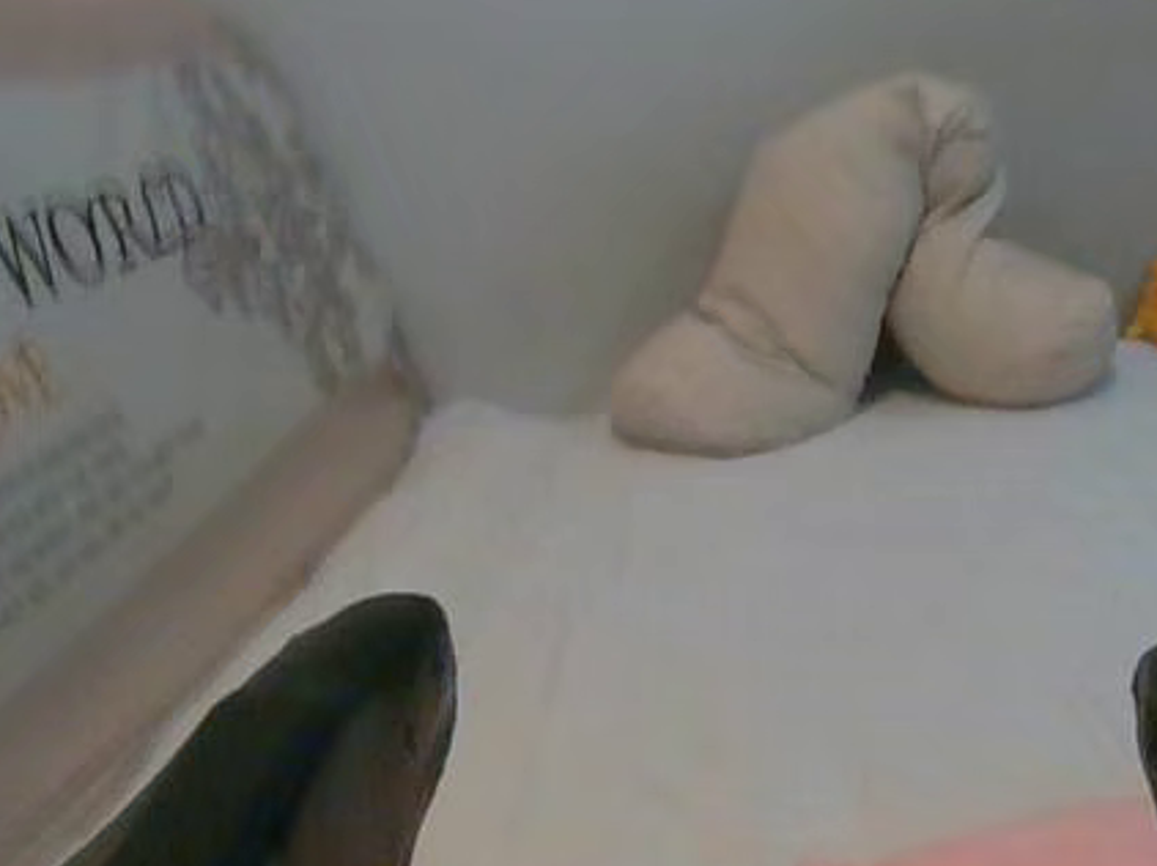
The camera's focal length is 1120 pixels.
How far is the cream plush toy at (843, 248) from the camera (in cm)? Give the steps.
Actual span ≈ 25.1 cm
Endpoints: (820, 110), (866, 380)
Span in the image = √((866 - 820)² + (380 - 110)²) = 274 px
Distance = focal length × actual span / span in the image = 1120 × 25.1 / 274 = 102.6 cm
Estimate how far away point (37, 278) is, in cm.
74.2
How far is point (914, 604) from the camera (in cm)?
72.4
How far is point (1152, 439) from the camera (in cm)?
89.9
